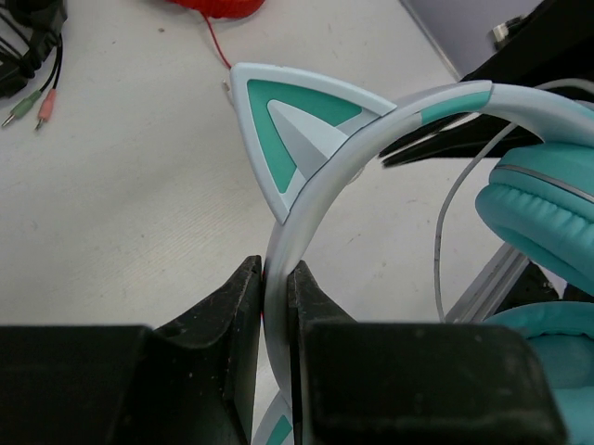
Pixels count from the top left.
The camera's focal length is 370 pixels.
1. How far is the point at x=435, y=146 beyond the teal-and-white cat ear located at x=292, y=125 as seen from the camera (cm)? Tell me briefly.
7.6 cm more distance.
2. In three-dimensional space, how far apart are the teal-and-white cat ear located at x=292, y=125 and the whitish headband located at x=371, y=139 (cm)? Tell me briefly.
2.6 cm
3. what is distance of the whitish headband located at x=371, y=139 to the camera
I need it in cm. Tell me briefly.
Close to 11.6 cm.
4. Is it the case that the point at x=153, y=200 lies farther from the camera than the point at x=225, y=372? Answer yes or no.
yes
